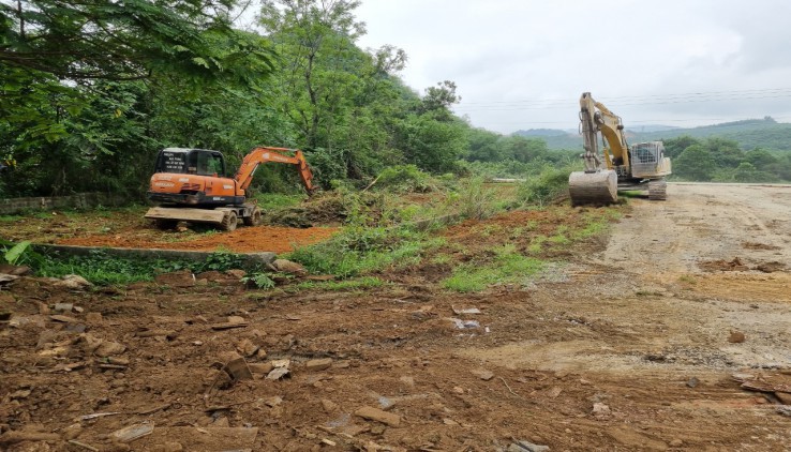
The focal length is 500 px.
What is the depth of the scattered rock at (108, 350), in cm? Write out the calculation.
Edge pixels: (96, 349), (126, 349)
Actual size: about 27.0 cm
Size in the image = 126 - 96 = 30 px
Depth = focal length * actual size / size in the image = 500 * 27.0 / 30 = 450.0 cm
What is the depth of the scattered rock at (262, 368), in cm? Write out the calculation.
Edge pixels: (249, 369), (273, 367)
Actual size: about 20.2 cm
Size in the image = sqrt((273 - 249)^2 + (369 - 367)^2) = 24 px
Depth = focal length * actual size / size in the image = 500 * 20.2 / 24 = 420.8 cm
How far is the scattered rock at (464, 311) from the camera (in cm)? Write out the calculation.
Edge pixels: (451, 310), (481, 312)
Actual size: about 36.2 cm
Size in the image = sqrt((481 - 451)^2 + (312 - 310)^2) = 30 px
Depth = focal length * actual size / size in the image = 500 * 36.2 / 30 = 603.3 cm
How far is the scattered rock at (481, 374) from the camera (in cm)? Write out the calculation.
Edge pixels: (470, 371), (494, 377)
Actual size: about 20.2 cm
Size in the image = sqrt((494 - 470)^2 + (377 - 371)^2) = 25 px
Depth = focal length * actual size / size in the image = 500 * 20.2 / 25 = 404.0 cm
